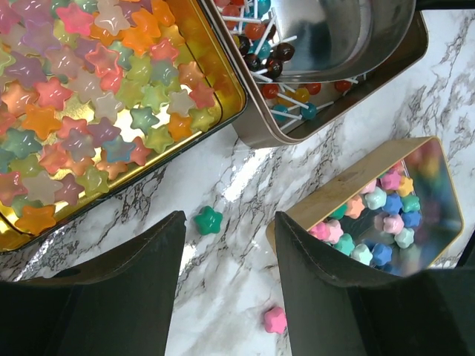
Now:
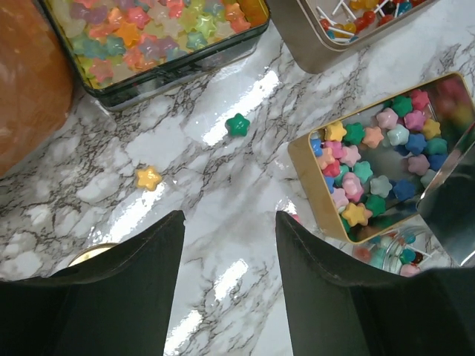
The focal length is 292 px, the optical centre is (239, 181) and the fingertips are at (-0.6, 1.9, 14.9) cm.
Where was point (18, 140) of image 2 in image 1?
out of view
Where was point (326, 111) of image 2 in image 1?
[304, 181]
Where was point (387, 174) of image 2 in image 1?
[366, 240]
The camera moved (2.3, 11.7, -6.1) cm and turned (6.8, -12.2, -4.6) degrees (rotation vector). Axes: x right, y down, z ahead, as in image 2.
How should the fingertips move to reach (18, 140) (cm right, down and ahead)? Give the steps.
In image 1: out of view, so can't triangulate
Estimated depth ~ 20.6 cm
Right of the camera ~ -15.9 cm
Down from the camera ~ -2.9 cm
Offset = (right, down, depth) - fingertips = (-15.9, -2.9, 20.6) - (-0.6, 1.9, 14.9) = (-15.3, -4.8, 5.7) cm
Would the fingertips close on that exact spot? no
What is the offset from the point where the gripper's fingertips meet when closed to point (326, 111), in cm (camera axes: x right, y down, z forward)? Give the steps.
In image 1: (304, 181)
Lens distortion: small
Without the rotation = (304, 181) rotated by (-6.8, 12.2, 4.6) degrees = (373, 226)
Parallax in y = 226 - 111 = 115 px
Pixels from centre = 226 - 181 = 45 px
Depth = (focal length * move down - pixels from centre * move ahead) / parallax = (292 * 11.7 - 45 * (-6.1)) / 115 = (3416.4 - (-274.5)) / 115 = 3690.9 / 115 = 32.1 cm
Right of the camera = (x - centre x) * depth / focal length = (326 - 239) * 32.1 / 292 = 9.6 cm
Down from the camera = (y - centre y) * depth / focal length = (111 - 181) * 32.1 / 292 = -7.7 cm
Offset = (right, down, depth) - fingertips = (9.6, -7.7, 32.1) - (-0.6, 1.9, 14.9) = (10.2, -9.6, 17.2) cm
Would the fingertips close on that exact spot? no
